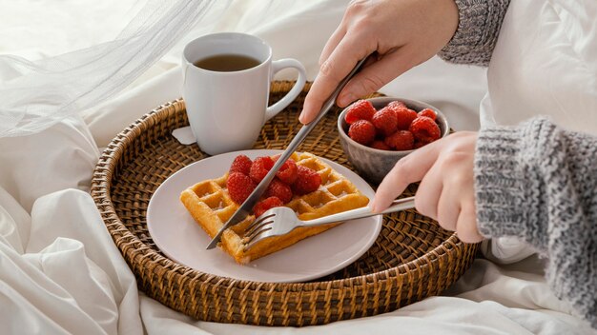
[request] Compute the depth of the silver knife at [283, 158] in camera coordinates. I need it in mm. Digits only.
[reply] 991
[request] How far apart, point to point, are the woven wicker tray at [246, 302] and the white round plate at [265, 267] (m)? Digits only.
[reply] 0.056
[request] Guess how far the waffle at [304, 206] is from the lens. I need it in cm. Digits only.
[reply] 100.5
